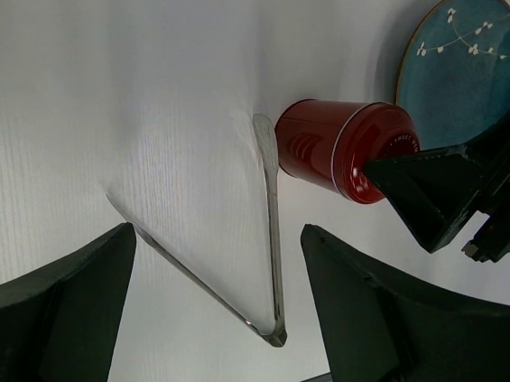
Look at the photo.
gripper pushed 0.67 m where it points... still short of the blue-grey round plate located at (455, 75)? Reply YES or NO.
NO

How far does the blue-grey round plate sit to either side of the jaws? Round it.
0.29 m right

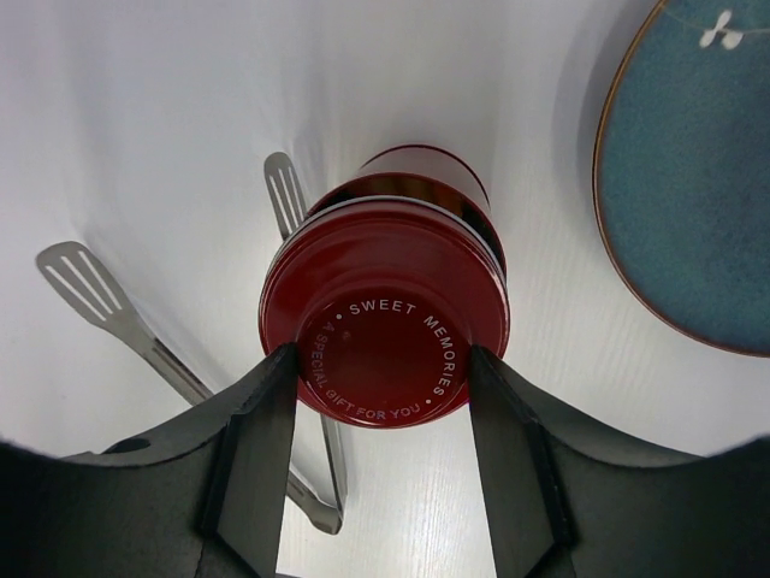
gripper pushed 0.26 m where it points... still short of the blue-grey round plate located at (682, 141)? Reply YES or NO.
NO

How far does the blue-grey round plate sit to either side of the jaws? Round it.
0.15 m right

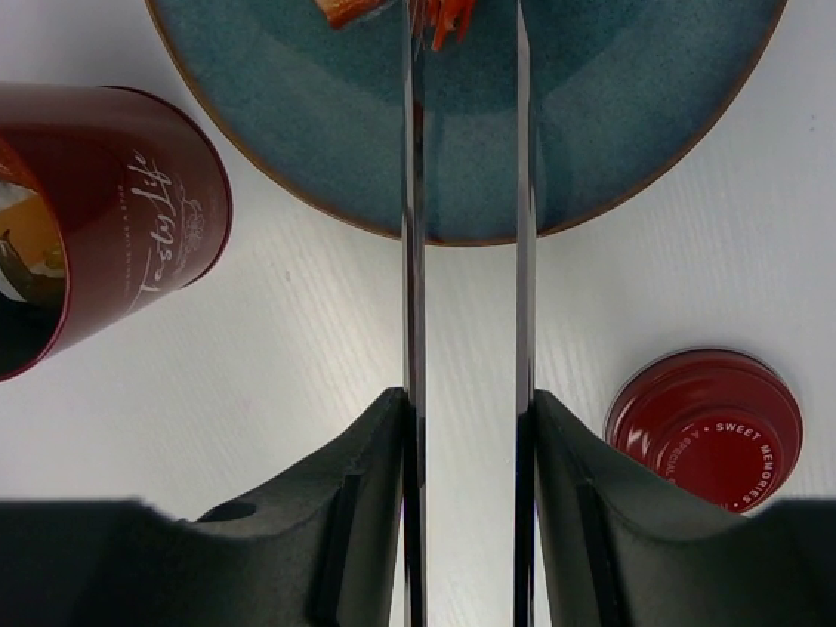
gripper pushed 0.06 m where it points... still short of the red lid? Reply YES or NO.
NO

How far does the red lid sit to either side of the jaws? Round it.
0.10 m right

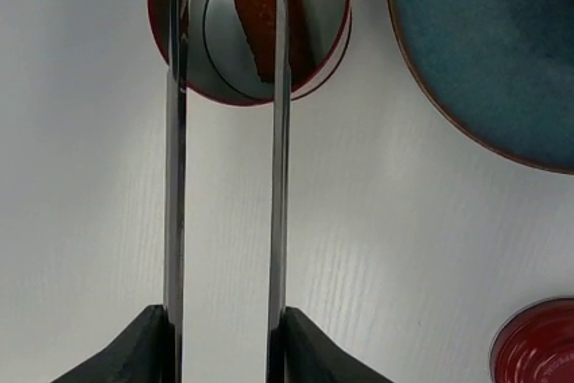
gripper pushed 0.08 m where it points... still short of the blue plate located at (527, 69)? Reply YES or NO.
YES

How far does the blue plate sit to either side of the jaws? Round it.
0.16 m right

